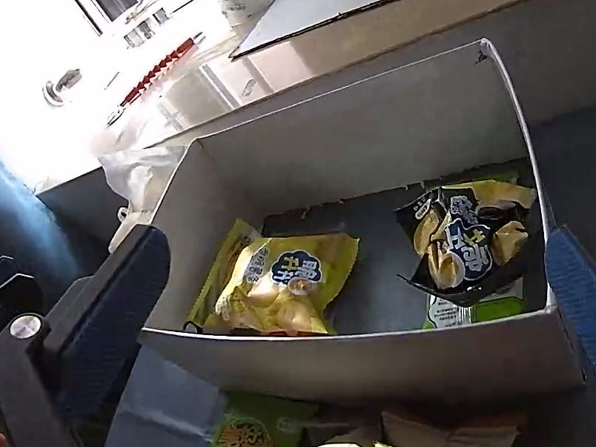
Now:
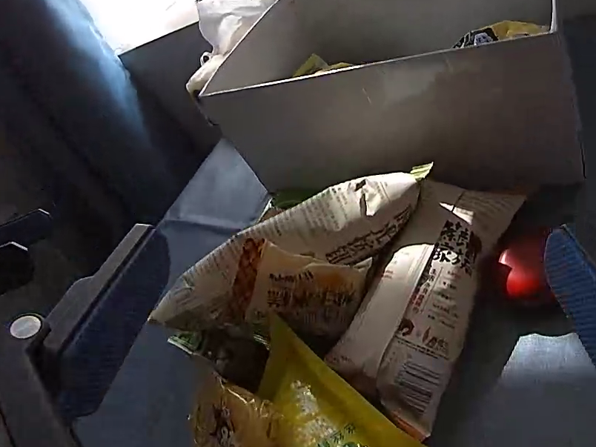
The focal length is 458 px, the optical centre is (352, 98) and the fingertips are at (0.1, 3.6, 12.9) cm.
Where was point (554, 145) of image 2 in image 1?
[546, 376]
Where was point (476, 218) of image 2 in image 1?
out of view
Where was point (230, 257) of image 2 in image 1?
out of view
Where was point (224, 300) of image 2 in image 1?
out of view
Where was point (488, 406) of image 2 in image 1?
out of view
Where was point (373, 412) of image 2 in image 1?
out of view
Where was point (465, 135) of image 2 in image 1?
[436, 383]
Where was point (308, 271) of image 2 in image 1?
out of view
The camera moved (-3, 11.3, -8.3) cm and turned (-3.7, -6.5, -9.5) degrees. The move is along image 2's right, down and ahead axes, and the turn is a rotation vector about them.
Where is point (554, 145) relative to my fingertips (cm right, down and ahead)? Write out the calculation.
Same point in image 1: (546, 376)
Lens distortion: too large to triangulate
Estimated depth: about 26.3 cm
Right of the camera: about 12.5 cm
Down from the camera: about 2.9 cm
From the fingertips = (right, down, depth) - fingertips = (12.5, 2.9, 26.3) - (0.1, 3.6, 12.9) = (12.4, -0.7, 13.4) cm
Between the fingers? no
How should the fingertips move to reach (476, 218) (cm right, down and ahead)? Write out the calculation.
Same point in image 1: out of view, so can't triangulate
Estimated depth: about 24.7 cm
Right of the camera: about 7.0 cm
Down from the camera: about 6.8 cm
From the fingertips = (right, down, depth) - fingertips = (7.0, 6.8, 24.7) - (0.1, 3.6, 12.9) = (6.9, 3.2, 11.8) cm
Between the fingers? no
